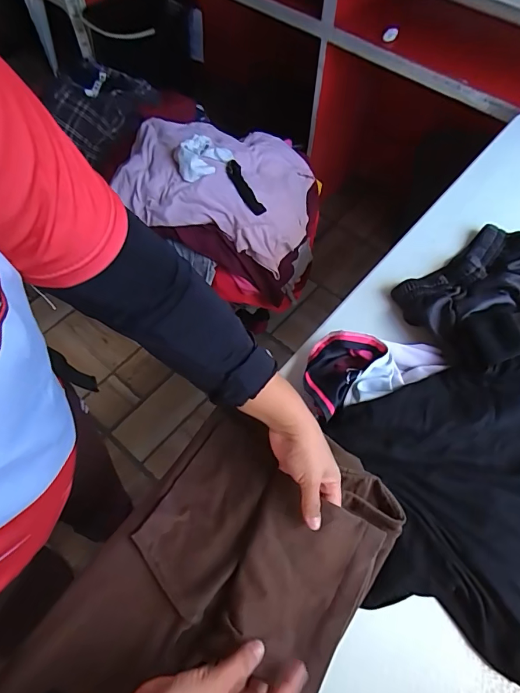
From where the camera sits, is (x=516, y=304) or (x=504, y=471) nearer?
(x=504, y=471)

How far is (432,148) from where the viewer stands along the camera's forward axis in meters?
1.314

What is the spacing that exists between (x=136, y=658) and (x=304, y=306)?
125.4 centimetres

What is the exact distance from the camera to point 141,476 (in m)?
1.233

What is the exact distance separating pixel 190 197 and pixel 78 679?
86.3cm

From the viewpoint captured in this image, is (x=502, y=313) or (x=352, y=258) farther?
(x=352, y=258)

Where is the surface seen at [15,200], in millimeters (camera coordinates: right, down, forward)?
(-133, -79, 226)

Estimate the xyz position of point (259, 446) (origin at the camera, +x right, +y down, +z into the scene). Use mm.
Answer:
(-1, 126, 522)

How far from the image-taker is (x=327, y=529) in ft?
1.540

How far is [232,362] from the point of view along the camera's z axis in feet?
1.299

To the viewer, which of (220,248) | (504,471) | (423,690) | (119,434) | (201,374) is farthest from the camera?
(119,434)

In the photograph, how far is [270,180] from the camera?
1.082 meters

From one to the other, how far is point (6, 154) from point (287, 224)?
0.849 m

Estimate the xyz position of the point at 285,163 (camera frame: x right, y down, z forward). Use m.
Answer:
(0.067, -0.487, 1.106)

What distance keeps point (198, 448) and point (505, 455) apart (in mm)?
382

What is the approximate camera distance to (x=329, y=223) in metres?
1.588

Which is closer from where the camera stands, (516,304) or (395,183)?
(516,304)

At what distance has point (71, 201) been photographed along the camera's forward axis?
0.846ft

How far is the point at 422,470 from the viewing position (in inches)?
20.12

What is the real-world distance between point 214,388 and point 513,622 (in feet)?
1.337

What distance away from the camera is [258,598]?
1.432 feet

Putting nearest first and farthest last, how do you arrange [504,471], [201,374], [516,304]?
[201,374]
[504,471]
[516,304]

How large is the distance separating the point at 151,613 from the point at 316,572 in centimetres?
18.2
